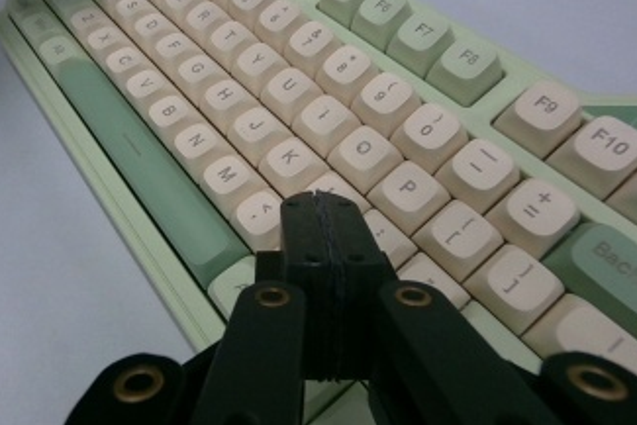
Is the green space bar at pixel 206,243 narrow enough to fit between fingers that open to 3 centimetres?
1) No
2) Yes
Answer: 2)
Which 3D move takes the green space bar at pixel 206,243 to the keyboard at pixel 242,85, stated as camera left/right, up/down and forward/back distances?
1) 0.8 centimetres to the right; 5.8 centimetres down; 3.5 centimetres forward
2) 0.8 centimetres to the right; 5.8 centimetres up; 3.5 centimetres forward
Answer: 2)
